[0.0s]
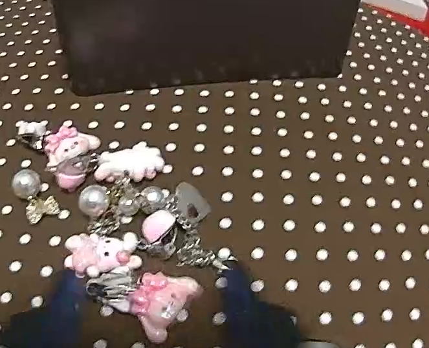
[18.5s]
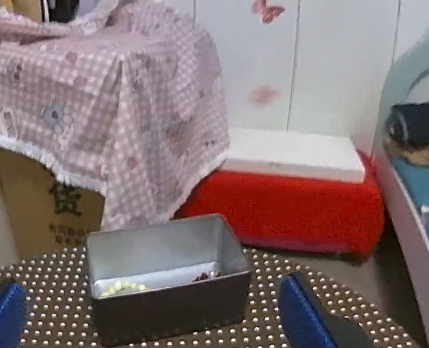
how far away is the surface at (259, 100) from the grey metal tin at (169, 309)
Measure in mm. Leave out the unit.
1370

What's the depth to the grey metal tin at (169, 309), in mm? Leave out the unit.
335

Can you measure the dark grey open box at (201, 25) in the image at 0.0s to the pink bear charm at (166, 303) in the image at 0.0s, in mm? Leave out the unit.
116

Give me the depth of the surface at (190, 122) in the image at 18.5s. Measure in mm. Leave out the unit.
1219

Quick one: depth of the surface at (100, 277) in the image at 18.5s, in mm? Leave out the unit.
411

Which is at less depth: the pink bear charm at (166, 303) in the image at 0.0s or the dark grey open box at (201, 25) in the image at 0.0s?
pink bear charm

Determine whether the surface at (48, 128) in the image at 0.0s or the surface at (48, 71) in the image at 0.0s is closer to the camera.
surface at (48, 128) in the image at 0.0s

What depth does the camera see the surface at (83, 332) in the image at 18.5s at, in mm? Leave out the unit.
351

